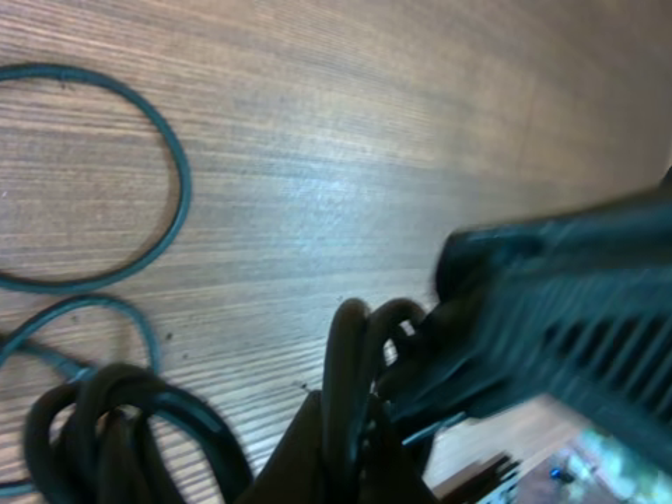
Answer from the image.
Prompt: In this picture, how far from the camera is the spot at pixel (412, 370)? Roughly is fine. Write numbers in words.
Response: Ten centimetres.

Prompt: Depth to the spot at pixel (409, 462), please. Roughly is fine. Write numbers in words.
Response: Six centimetres.

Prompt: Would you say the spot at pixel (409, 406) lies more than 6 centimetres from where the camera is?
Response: Yes.

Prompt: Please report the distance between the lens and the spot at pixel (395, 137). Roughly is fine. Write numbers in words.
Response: Thirty-three centimetres.

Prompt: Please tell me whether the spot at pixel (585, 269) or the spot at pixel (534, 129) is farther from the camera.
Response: The spot at pixel (534, 129).

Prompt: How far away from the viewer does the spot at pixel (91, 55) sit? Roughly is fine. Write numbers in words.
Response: Twenty centimetres.

